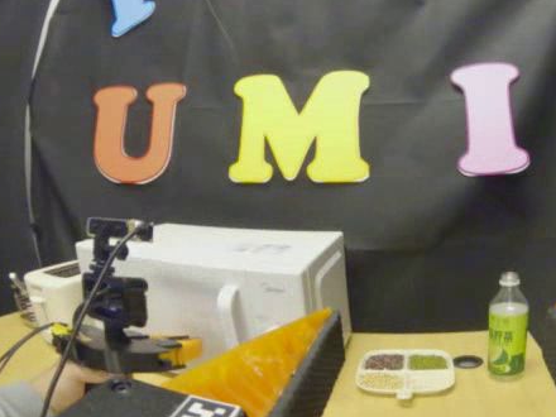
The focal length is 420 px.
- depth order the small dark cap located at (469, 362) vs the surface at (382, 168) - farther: the surface at (382, 168)
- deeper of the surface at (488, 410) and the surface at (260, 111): the surface at (260, 111)
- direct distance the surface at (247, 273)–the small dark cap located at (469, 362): 42.2 cm
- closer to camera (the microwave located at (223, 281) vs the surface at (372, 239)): the microwave located at (223, 281)
